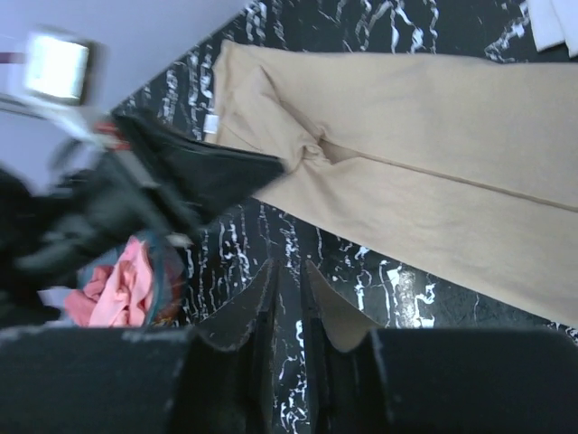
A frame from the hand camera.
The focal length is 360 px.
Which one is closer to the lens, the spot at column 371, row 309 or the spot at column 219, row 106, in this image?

the spot at column 371, row 309

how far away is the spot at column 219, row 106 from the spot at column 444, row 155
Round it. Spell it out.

thirty-nine centimetres

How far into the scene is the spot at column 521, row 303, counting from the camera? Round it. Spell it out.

thirty-two centimetres

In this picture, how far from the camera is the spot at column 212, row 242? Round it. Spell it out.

sixty-one centimetres

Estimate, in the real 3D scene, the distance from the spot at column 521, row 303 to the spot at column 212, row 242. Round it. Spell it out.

forty-five centimetres

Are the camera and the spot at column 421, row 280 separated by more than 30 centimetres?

yep

